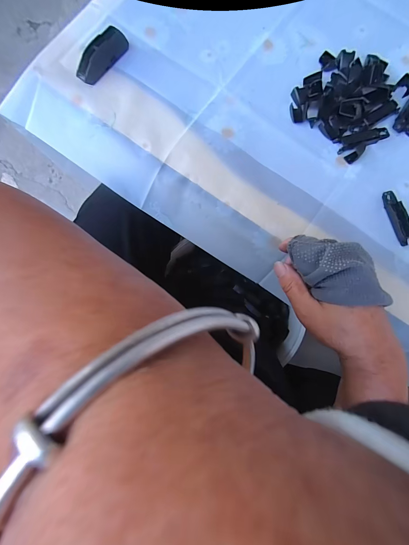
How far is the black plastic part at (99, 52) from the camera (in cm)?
31.0
